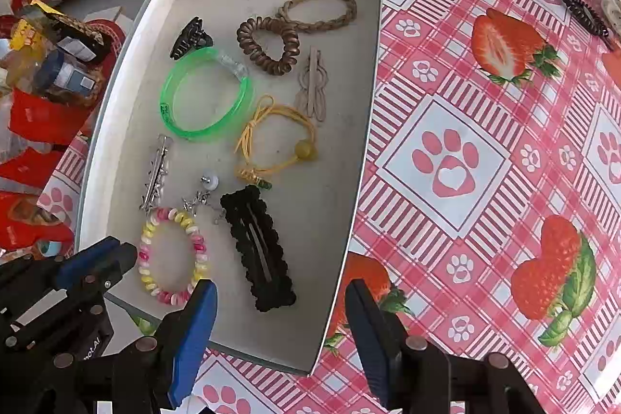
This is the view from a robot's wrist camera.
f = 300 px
- the black scalloped clip at column 257, row 239 width: 3 centimetres
- the black scalloped clip at column 257, row 239 maximum length: 8 centimetres
- 3D distance between the black scalloped clip at column 257, row 239 and the black hair clip at column 192, row 37: 17 centimetres
